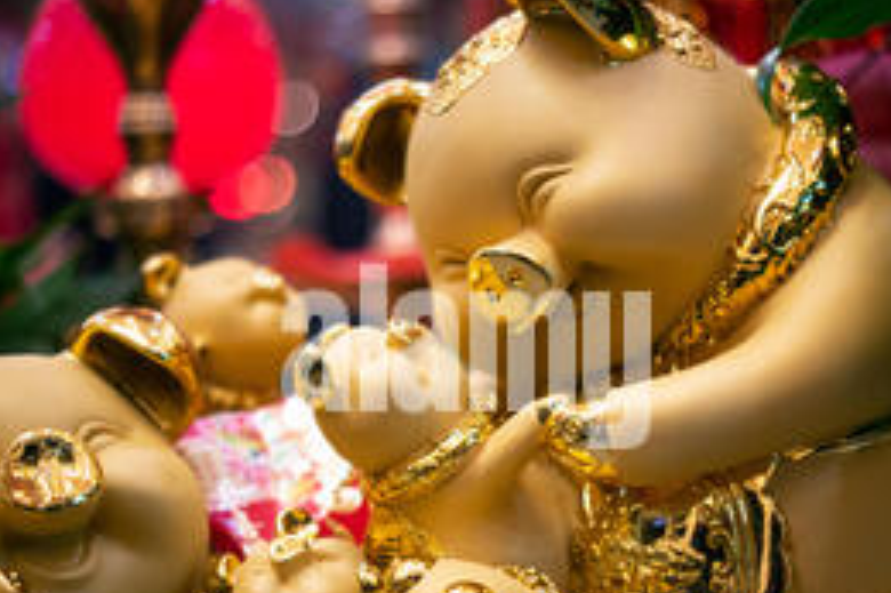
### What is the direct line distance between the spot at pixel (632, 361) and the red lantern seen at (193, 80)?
51.2cm

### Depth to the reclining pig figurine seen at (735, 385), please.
65.7cm

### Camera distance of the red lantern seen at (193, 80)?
115.2cm

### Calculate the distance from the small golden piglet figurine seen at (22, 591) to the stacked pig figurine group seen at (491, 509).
12.7cm

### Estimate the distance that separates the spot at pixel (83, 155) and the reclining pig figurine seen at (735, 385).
57.1cm

